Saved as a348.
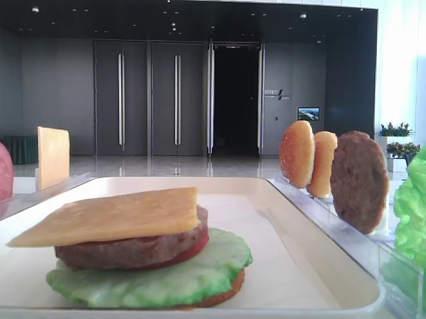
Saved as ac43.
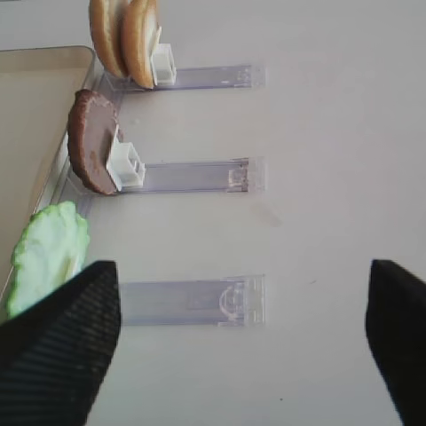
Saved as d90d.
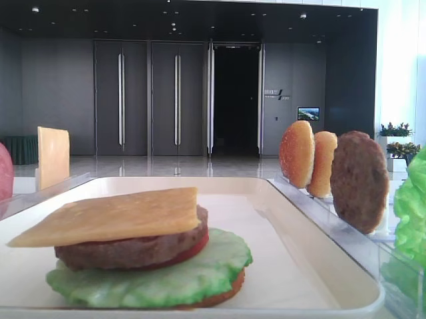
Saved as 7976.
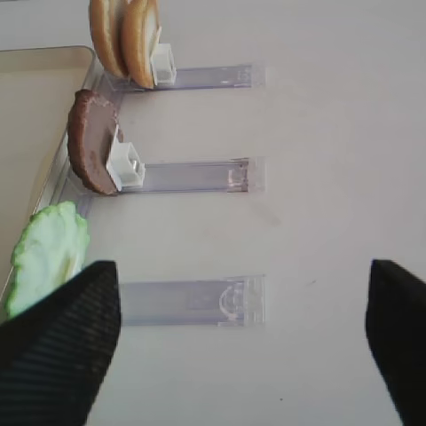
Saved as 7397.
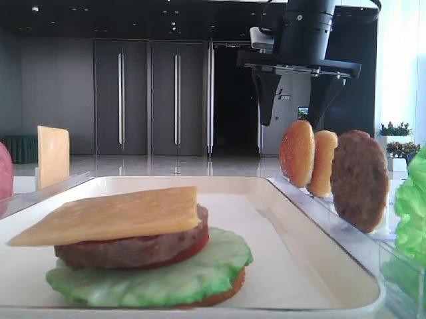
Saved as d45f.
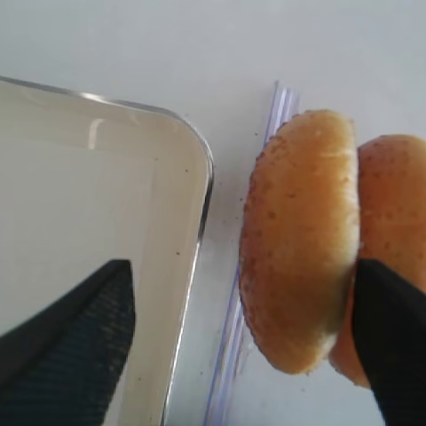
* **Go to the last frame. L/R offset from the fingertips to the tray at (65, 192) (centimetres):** left by 9.1
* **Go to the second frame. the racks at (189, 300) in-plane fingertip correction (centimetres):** left by 4.1, down by 13.1
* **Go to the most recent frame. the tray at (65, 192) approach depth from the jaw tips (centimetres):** 10.5
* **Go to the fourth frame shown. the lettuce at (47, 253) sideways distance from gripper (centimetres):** left by 12.5
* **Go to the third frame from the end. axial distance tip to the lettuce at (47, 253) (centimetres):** 14.5
